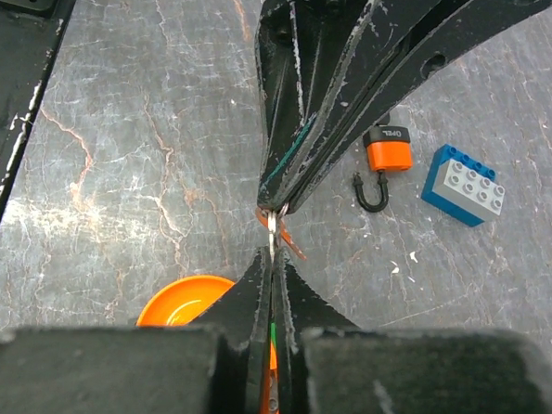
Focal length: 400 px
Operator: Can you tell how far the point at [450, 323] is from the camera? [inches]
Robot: About 14.5 inches from the camera.
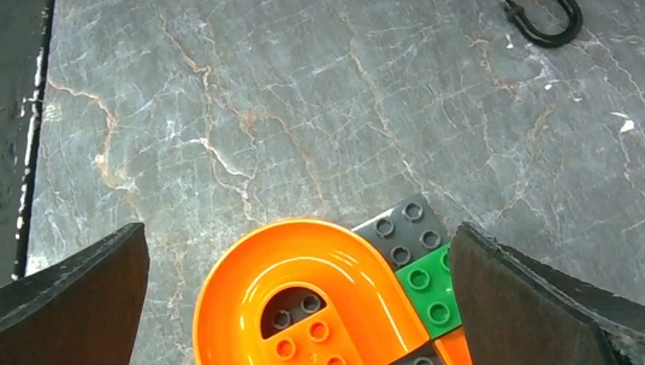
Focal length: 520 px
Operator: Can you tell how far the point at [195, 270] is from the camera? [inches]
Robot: About 10.7 inches from the camera.
